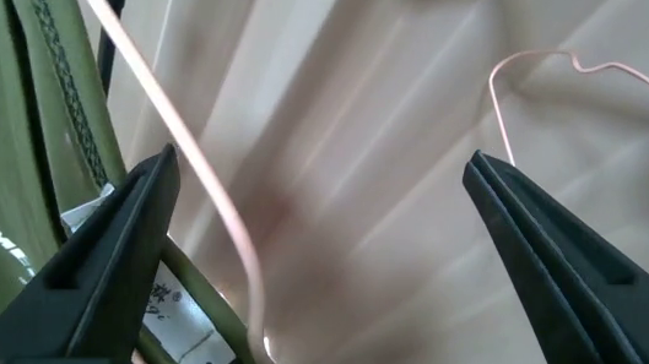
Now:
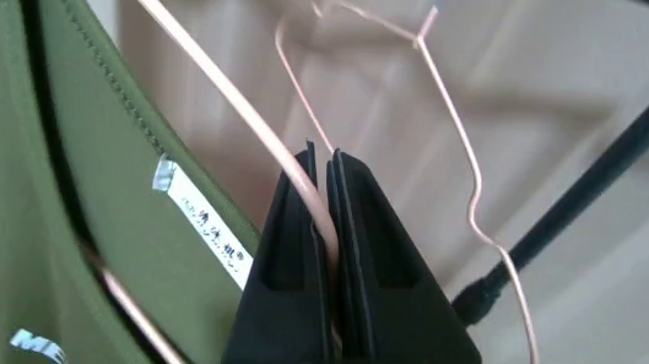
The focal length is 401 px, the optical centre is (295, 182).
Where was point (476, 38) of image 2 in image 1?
out of view
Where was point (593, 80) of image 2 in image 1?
out of view
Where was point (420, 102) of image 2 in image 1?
[630, 197]
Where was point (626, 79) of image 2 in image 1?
out of view
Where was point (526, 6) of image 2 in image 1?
out of view
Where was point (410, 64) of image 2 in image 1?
[643, 154]
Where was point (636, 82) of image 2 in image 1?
out of view
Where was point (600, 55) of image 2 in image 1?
out of view
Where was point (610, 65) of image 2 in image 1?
out of view
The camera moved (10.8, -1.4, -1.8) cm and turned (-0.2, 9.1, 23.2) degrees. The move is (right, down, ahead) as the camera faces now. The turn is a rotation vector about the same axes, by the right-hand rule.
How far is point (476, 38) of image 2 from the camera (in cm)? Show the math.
Match in image 1: out of view, so can't triangulate
Depth ≈ 41.0 cm
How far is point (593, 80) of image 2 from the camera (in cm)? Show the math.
Match in image 1: out of view, so can't triangulate
Depth ≈ 41.1 cm
